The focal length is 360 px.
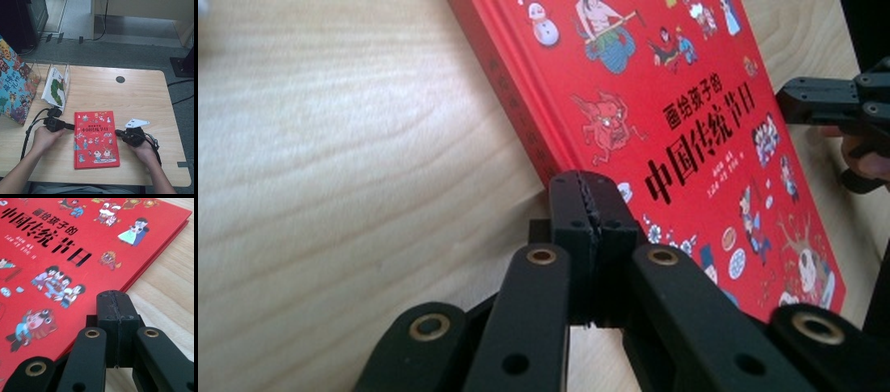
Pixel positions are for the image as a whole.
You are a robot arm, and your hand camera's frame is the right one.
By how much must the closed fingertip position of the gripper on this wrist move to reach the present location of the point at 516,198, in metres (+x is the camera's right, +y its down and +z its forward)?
(-0.018, -0.001, 0.000)

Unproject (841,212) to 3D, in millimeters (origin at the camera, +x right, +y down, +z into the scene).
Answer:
(249, 13, 293)

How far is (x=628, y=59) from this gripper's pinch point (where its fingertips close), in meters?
0.06

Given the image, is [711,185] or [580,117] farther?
[711,185]

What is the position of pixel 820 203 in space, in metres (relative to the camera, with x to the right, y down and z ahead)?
(0.210, 0.005, 0.267)

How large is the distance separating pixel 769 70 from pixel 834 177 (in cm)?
12.1

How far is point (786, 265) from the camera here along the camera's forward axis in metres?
0.19

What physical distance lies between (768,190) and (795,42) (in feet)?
0.57

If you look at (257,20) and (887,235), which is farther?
(887,235)

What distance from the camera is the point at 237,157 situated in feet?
0.24

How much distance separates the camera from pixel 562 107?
0.10m

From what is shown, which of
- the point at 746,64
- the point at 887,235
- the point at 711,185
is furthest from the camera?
the point at 887,235

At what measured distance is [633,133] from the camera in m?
0.12

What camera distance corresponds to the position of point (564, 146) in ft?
0.33

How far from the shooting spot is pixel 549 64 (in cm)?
10.1

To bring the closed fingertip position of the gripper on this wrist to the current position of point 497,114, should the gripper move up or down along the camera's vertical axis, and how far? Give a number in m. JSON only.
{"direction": "up", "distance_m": 0.027}

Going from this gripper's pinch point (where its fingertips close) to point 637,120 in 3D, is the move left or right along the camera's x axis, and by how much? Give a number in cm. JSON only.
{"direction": "right", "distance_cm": 2.4}

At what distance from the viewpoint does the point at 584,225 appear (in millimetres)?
76

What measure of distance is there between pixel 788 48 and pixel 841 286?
181 mm

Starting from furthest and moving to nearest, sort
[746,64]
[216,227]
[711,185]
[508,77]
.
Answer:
[746,64]
[711,185]
[508,77]
[216,227]

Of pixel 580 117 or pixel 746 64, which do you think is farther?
pixel 746 64

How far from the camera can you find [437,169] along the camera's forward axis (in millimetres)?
97

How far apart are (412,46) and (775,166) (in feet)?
0.65

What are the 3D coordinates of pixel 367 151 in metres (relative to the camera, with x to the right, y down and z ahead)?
(-0.044, -0.011, 0.087)

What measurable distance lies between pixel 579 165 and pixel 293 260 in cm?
7.4

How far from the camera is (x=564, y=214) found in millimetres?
80
